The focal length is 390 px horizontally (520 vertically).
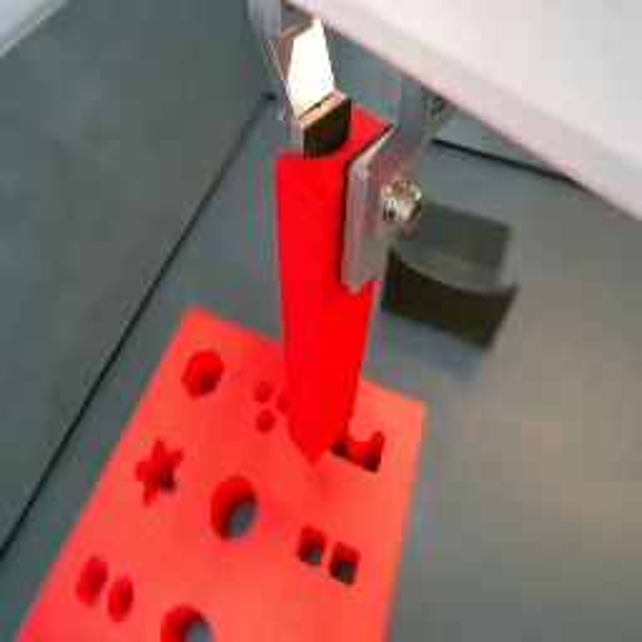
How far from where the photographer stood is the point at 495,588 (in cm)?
30.9

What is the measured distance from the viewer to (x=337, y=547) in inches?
11.32

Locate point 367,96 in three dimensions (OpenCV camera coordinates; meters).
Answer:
(0.077, -0.244, 0.560)

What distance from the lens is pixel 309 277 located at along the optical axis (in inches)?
5.53

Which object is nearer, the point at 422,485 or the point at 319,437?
the point at 319,437

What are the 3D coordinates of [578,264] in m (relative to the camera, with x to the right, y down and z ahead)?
(0.304, -0.051, 0.447)

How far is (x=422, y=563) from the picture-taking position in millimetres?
318

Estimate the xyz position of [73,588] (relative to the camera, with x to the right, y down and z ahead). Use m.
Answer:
(-0.168, 0.139, 0.273)

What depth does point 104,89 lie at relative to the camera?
417mm

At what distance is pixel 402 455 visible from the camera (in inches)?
12.10

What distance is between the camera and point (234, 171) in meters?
0.532

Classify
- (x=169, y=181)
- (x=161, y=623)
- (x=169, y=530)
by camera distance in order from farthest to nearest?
(x=169, y=181)
(x=169, y=530)
(x=161, y=623)

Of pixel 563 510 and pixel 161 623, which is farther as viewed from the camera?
pixel 563 510

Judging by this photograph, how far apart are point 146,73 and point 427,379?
1.337 ft

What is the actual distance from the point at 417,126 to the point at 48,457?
15.40 inches

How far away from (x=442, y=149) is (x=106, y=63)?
42.2 centimetres

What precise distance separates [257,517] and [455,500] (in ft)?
0.565

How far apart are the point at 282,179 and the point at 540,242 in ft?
1.445

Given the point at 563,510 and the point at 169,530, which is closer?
the point at 169,530

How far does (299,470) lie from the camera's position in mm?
304

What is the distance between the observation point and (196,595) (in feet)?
0.880

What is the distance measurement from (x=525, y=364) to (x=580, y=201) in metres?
0.215

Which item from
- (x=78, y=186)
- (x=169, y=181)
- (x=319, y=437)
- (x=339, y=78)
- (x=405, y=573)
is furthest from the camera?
(x=339, y=78)
